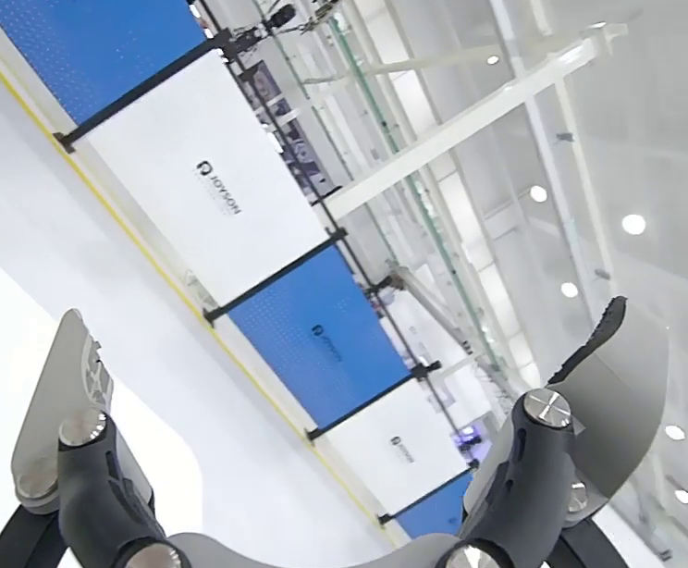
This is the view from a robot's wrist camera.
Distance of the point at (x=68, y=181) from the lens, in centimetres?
Approx. 228.8 centimetres.

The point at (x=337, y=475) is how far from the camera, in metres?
Approx. 3.599 metres.

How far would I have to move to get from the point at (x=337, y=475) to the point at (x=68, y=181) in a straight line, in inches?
Approx. 109.5 inches.

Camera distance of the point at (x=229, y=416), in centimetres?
Approx. 249.3 centimetres.

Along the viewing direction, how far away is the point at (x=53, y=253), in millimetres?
Approx. 1814 millimetres.

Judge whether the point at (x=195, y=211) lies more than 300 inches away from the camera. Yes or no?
No.

